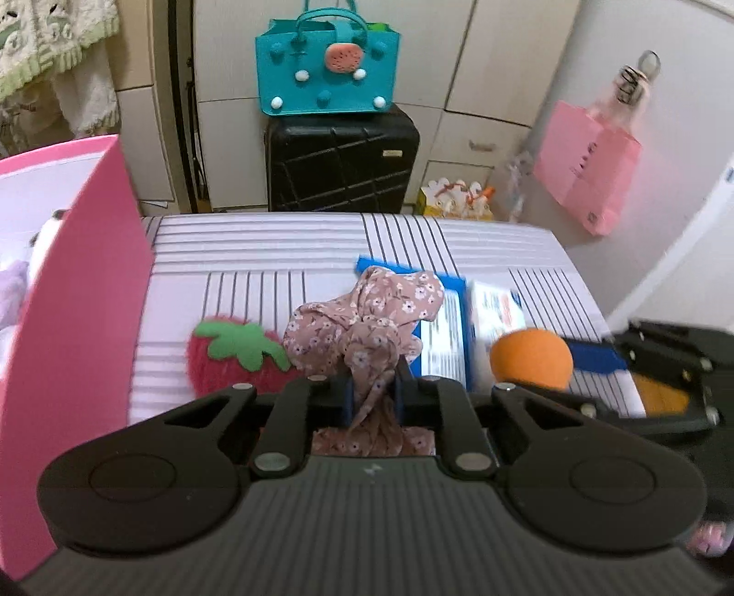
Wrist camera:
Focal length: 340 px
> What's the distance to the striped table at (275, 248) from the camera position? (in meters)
0.262 meters
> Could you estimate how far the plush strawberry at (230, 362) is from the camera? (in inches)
6.3 inches
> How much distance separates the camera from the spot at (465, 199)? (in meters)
1.116 meters
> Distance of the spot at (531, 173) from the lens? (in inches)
38.4 inches
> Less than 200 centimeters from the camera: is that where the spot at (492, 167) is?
yep
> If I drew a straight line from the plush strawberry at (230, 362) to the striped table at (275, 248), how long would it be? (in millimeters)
122 millimeters
